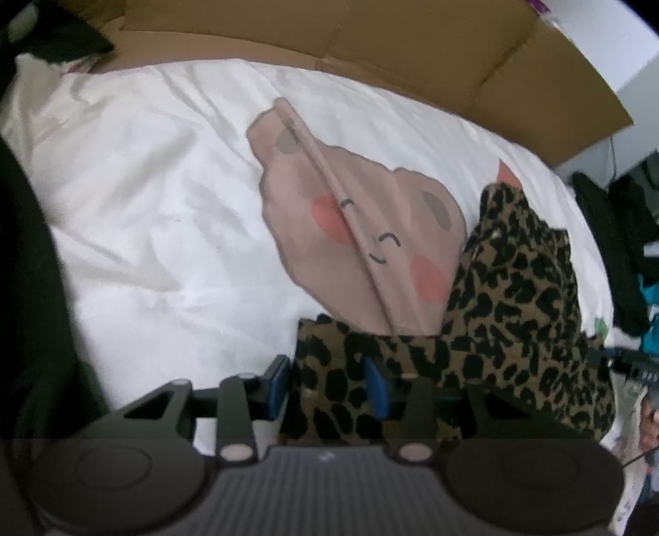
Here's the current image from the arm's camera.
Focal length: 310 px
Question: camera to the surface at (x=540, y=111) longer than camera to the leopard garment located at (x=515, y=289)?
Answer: yep

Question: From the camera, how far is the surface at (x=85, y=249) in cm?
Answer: 13 centimeters

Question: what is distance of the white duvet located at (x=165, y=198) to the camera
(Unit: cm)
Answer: 16 centimeters

